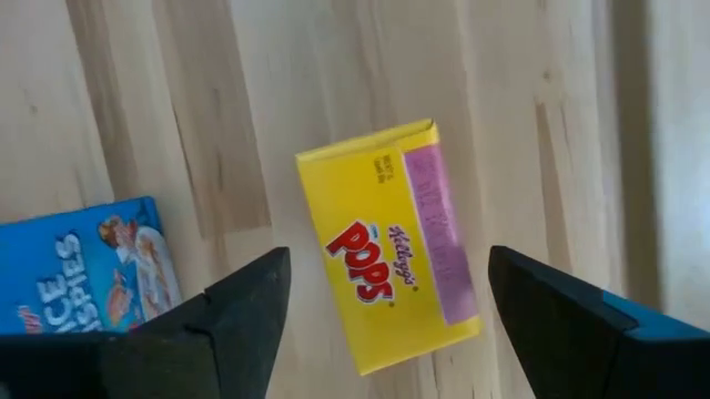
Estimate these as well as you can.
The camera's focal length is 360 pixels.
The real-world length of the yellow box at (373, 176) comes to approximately 67 mm.
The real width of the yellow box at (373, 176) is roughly 39 mm.
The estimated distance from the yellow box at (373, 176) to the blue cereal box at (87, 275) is 126 mm.
